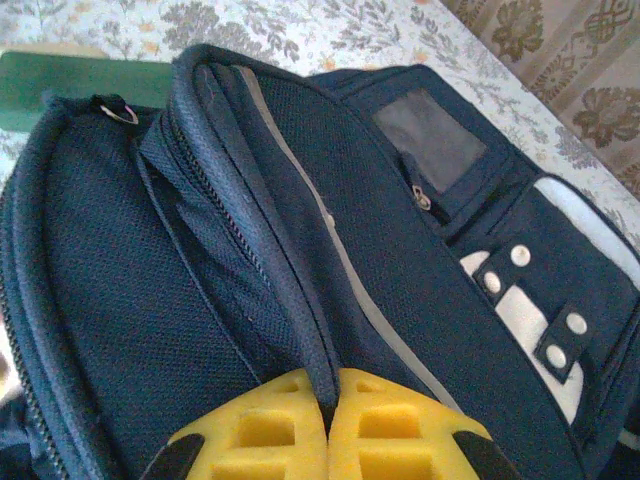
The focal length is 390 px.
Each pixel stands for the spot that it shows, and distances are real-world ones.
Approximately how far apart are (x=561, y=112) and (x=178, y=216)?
1.599ft

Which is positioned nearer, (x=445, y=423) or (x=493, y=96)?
(x=445, y=423)

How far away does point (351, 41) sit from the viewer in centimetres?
43.6

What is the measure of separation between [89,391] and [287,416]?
0.156 feet

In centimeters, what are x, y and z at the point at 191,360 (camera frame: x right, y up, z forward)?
(-3.3, -3.1, 9.9)

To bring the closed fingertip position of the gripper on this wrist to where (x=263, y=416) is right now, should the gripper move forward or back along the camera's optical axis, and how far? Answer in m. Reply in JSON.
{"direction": "back", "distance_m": 0.023}

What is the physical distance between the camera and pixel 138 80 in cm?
36.8

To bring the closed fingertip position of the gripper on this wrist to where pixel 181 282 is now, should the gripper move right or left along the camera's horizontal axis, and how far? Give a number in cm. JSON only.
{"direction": "left", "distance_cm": 4.1}

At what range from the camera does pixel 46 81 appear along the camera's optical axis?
1.122 ft

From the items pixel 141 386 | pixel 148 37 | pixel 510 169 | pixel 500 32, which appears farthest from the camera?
pixel 500 32

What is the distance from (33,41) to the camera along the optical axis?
382 mm

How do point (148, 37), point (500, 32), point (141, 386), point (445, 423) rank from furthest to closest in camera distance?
point (500, 32) > point (148, 37) > point (141, 386) > point (445, 423)

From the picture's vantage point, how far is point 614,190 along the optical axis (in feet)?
1.32

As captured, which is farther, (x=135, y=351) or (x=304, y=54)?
(x=304, y=54)

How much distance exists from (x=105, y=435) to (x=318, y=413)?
0.159 feet

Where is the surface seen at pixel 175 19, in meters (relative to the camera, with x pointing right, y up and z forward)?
(-0.159, 0.237, 0.417)

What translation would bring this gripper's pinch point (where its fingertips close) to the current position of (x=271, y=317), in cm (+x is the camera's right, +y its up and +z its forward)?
(-1.5, 1.5, 0.8)

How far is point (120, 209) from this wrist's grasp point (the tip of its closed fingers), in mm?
77

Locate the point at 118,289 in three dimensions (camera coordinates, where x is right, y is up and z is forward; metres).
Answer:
(-0.054, -0.013, 0.102)

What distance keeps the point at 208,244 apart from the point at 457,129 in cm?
30.8

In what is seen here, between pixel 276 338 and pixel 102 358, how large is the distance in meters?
0.04

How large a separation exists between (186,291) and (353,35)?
421 millimetres

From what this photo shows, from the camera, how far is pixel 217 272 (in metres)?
0.11

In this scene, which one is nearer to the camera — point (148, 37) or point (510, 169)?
point (510, 169)

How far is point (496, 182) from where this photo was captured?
0.33 meters

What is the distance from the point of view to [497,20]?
0.46m

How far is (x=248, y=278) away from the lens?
0.10 metres
